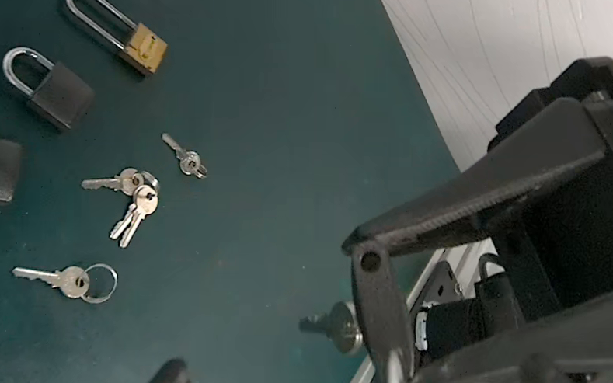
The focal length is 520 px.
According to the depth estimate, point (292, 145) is 49.0 centimetres from the camera.
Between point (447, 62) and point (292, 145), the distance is 37.9 centimetres.
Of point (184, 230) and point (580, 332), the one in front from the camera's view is point (580, 332).
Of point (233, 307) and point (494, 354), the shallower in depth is point (494, 354).
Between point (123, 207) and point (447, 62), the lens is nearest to point (123, 207).
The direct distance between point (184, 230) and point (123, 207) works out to 4.7 centimetres.
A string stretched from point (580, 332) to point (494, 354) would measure 2.3 centimetres.
